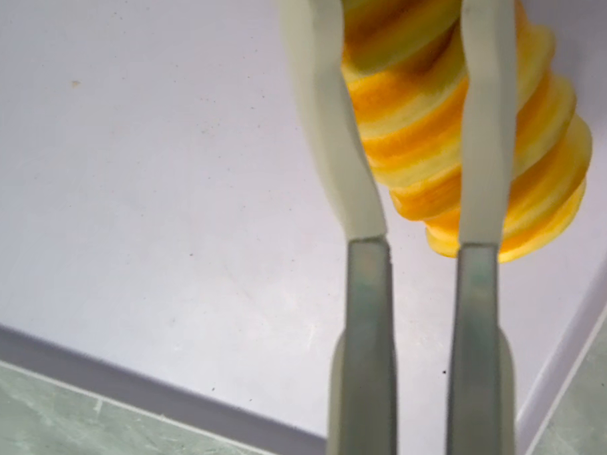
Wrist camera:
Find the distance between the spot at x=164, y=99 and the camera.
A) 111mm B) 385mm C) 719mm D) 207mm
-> D
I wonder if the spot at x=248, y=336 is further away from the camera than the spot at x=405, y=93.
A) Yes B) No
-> A
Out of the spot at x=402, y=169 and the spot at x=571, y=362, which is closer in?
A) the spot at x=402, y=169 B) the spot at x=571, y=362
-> A
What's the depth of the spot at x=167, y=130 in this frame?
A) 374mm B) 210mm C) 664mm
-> B
